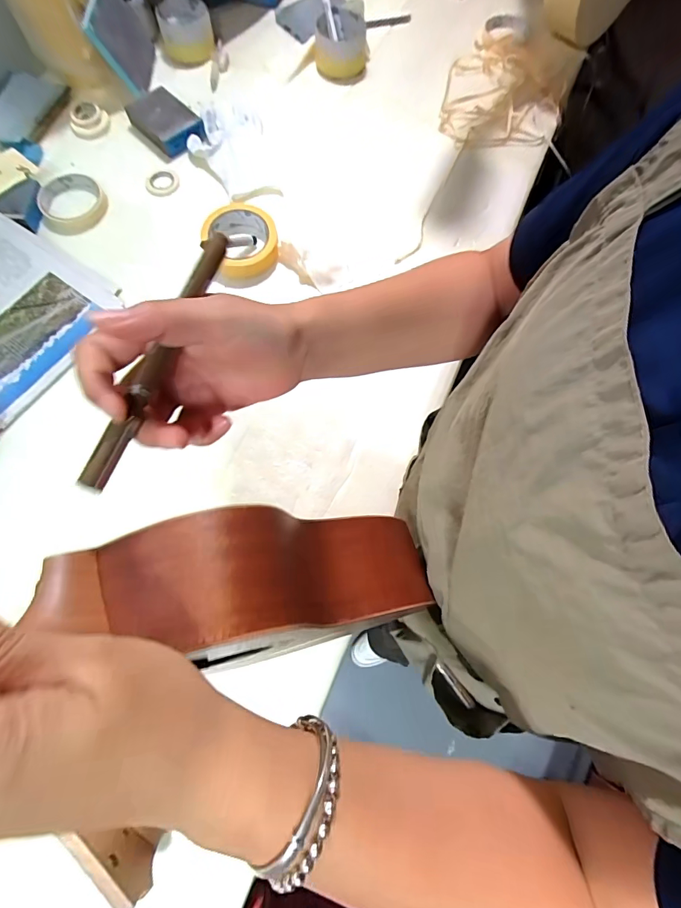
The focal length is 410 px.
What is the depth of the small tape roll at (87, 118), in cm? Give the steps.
Edges: (70, 120), (110, 120)
Actual size across the view ≈ 6.0 cm
Size in the image = 110 − 70 = 40 px
Distance = focal length × actual size / size in the image = 410 × 6.0 / 40 = 61.5 cm
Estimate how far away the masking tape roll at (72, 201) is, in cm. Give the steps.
Edges: (37, 204), (108, 204)
Actual size across the view ≈ 9.8 cm
Size in the image = 108 − 37 = 71 px
Distance = focal length × actual size / size in the image = 410 × 9.8 / 71 = 56.6 cm
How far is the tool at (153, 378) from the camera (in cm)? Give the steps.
Edges: (227, 239), (83, 487)
Actual size across the view ≈ 13.6 cm
Size in the image = √((227 − 83)² + (487 − 239)²) = 287 px
Distance = focal length × actual size / size in the image = 410 × 13.6 / 287 = 19.4 cm
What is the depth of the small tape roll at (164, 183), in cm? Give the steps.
Edges: (145, 183), (179, 183)
Actual size across the view ≈ 4.8 cm
Size in the image = 179 − 145 = 34 px
Distance = focal length × actual size / size in the image = 410 × 4.8 / 34 = 57.9 cm
